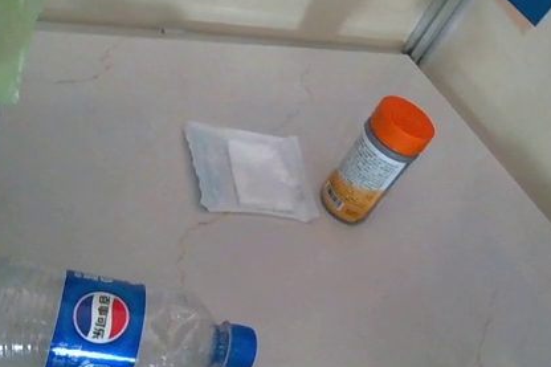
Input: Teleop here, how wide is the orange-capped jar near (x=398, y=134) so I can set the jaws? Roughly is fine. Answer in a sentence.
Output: The breadth of the orange-capped jar near (x=398, y=134) is about 44 millimeters.
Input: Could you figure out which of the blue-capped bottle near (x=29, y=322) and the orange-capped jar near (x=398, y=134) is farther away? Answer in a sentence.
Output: Of the pair the blue-capped bottle near (x=29, y=322) and the orange-capped jar near (x=398, y=134), the one farther out is the orange-capped jar.
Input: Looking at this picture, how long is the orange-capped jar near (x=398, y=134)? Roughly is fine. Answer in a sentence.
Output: Along its longest axis, the orange-capped jar near (x=398, y=134) measures 116 millimeters.
